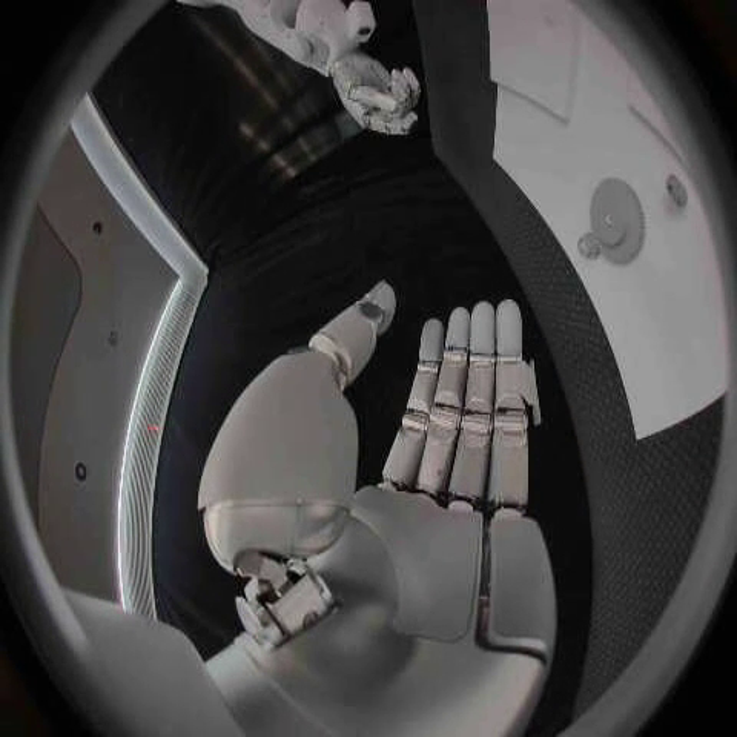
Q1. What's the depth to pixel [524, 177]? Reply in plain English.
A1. The distance between the lens and pixel [524, 177] is 162 mm.

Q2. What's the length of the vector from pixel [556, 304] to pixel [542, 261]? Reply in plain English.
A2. Pixel [556, 304] and pixel [542, 261] are 43 mm apart.

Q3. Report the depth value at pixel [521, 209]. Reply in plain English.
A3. The camera sees pixel [521, 209] at a depth of 192 mm.

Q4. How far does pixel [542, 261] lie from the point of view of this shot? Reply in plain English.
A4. Pixel [542, 261] is at a depth of 183 mm.

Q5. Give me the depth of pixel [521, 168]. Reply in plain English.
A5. Relative to the camera, pixel [521, 168] sits at a depth of 161 mm.

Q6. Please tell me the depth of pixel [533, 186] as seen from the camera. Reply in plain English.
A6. Seen from the camera, pixel [533, 186] lies at a depth of 154 mm.

